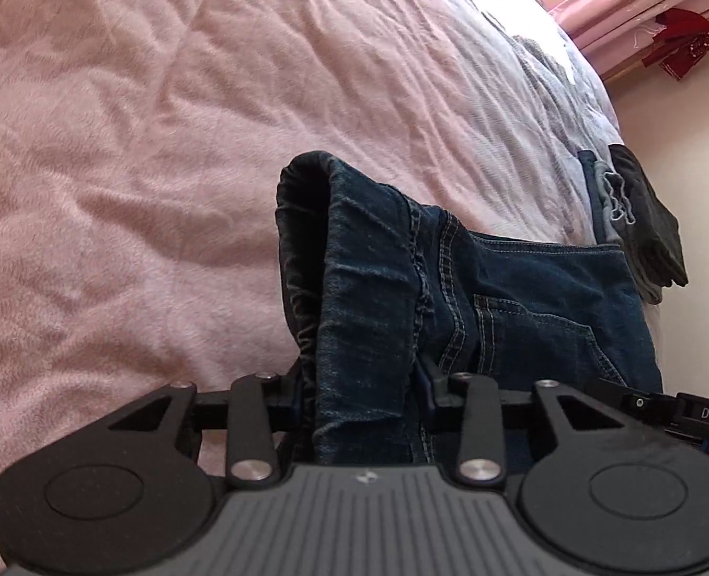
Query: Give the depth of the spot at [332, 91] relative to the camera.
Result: roughly 35.9 centimetres
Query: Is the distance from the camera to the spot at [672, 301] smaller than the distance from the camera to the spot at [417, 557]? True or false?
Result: false
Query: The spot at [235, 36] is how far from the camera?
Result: roughly 30.5 centimetres
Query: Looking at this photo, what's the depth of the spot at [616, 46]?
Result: roughly 132.4 centimetres
